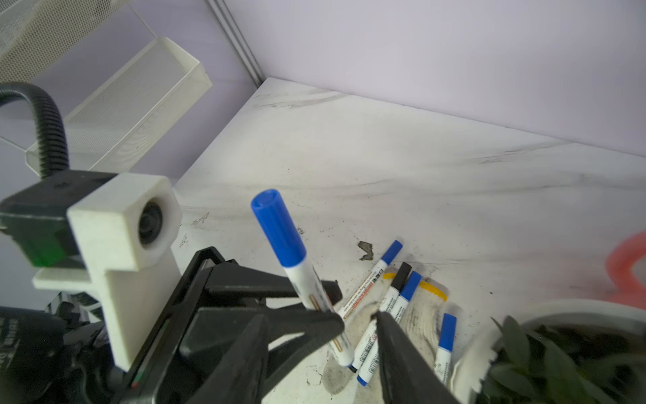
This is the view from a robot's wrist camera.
### Starting at the camera, which would the arm touch after the longer straight move, the blue cap seen at (267, 205) or the black cap seen at (398, 282)?
(A) the black cap (B) the blue cap
A

### To reach the blue cap seen at (267, 205) starting at the black cap seen at (398, 282), which would be the wrong way to move in the image, right or left?
(A) right (B) left
A

### Seen from the camera, does reaching the blue cap seen at (267, 205) from its right put the hand between the black cap seen at (398, 282) and the blue cap seen at (267, 205)?
(A) no (B) yes
B

### Would the left arm have the shorter reach to the white plant pot seen at (530, 318), if arms stood at the photo's left and right edges?
(A) no (B) yes
A

### For a grab at the centre of this view, which way should the robot correct to get the white plant pot seen at (530, 318), right or left?
(A) right (B) left
A

